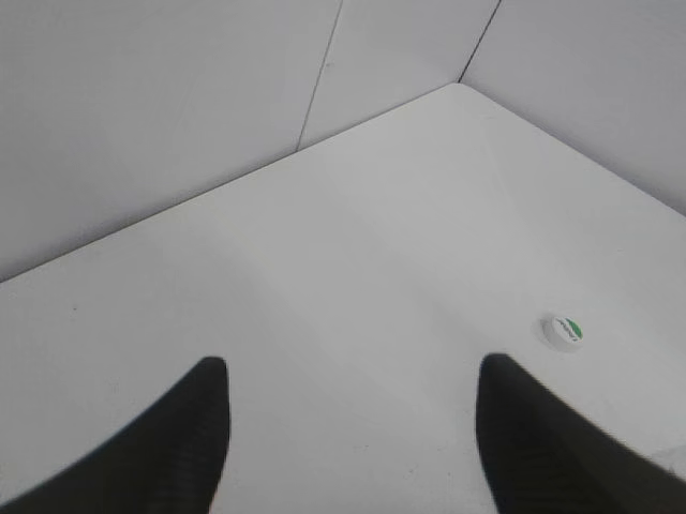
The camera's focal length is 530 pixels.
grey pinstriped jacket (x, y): grey pinstriped jacket not visible
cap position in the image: (563, 331)
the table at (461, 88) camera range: 82.5cm
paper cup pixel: not visible
